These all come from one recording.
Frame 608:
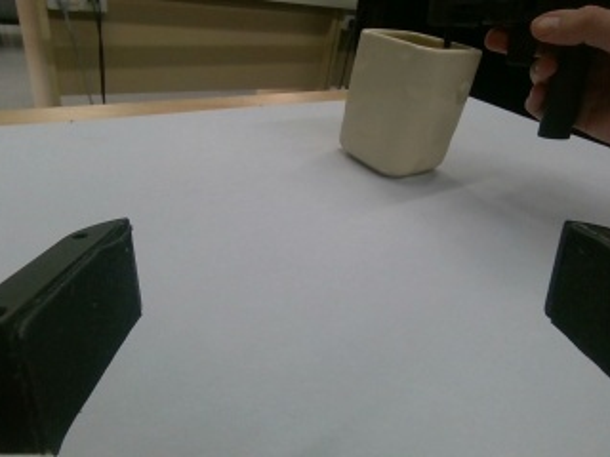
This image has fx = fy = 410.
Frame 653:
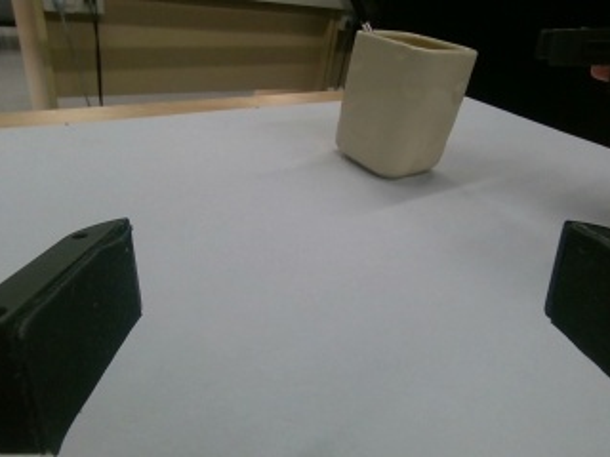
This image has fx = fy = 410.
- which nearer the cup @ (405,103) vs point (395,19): the cup @ (405,103)
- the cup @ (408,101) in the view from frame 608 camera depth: 0.32 meters
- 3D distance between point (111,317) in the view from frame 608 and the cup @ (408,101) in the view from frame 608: 0.29 meters
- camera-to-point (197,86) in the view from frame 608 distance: 1.65 meters
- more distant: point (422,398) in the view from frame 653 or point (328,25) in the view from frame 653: point (328,25) in the view from frame 653
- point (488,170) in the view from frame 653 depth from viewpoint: 0.42 meters
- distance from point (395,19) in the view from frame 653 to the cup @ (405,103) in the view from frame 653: 1.30 meters
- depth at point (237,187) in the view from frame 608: 0.31 meters
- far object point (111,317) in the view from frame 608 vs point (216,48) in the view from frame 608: point (216,48) in the view from frame 608
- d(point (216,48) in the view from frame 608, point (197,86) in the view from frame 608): 0.17 meters
